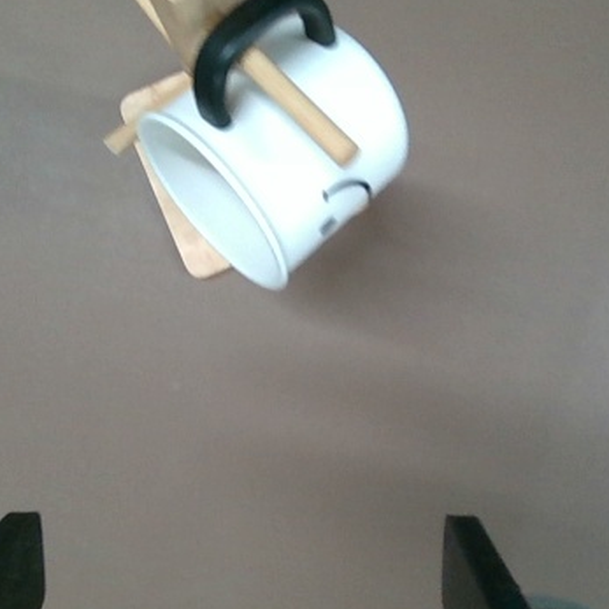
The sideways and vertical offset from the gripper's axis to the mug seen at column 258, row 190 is 0.1 centimetres left and 9.4 centimetres up.
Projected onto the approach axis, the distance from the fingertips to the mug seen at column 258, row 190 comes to 10.8 centimetres.
